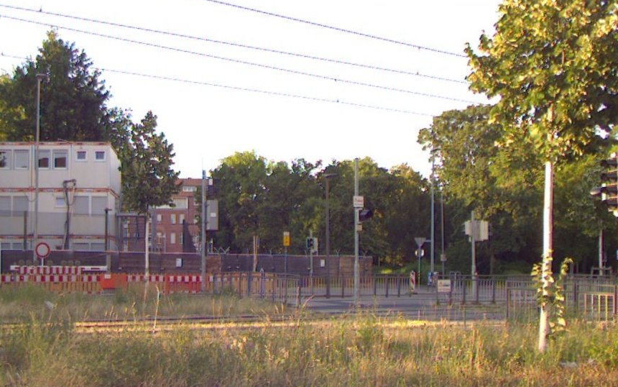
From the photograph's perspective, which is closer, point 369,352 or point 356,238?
point 369,352

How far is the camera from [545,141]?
10.4 m

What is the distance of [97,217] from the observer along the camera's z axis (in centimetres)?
4255

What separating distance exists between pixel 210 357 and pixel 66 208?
120 feet

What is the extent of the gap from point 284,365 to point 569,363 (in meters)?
3.21

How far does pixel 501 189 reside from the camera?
6691 centimetres

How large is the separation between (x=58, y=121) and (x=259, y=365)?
46870 millimetres

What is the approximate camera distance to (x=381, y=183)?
54.4 m

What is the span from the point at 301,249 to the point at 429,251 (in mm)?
35483

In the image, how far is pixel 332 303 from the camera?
20.8m

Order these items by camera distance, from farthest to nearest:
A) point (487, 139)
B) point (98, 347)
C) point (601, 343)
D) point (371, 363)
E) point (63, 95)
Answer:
point (63, 95), point (487, 139), point (601, 343), point (371, 363), point (98, 347)

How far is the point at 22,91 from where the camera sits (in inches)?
1980

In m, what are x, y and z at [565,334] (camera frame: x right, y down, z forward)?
(3.48, 1.90, 10.37)

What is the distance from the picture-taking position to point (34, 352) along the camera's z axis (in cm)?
657

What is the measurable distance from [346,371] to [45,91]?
49052 millimetres

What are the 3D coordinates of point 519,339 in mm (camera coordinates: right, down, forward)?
(2695, 1856, 9727)

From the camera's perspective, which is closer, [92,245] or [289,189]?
[92,245]

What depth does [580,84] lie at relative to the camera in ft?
32.6

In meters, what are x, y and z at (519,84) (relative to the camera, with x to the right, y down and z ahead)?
(2.90, -1.45, 10.73)

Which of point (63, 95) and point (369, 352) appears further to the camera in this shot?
point (63, 95)

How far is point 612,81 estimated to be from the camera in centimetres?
1067

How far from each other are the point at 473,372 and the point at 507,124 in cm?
465

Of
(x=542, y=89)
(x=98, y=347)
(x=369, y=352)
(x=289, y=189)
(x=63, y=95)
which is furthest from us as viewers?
(x=289, y=189)
